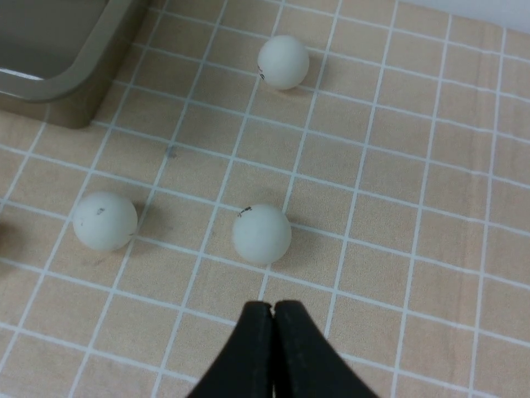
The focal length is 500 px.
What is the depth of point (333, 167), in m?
0.378
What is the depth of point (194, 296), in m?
0.334
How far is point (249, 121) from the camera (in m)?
0.390
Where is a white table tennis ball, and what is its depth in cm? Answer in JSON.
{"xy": [283, 57], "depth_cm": 37.5}
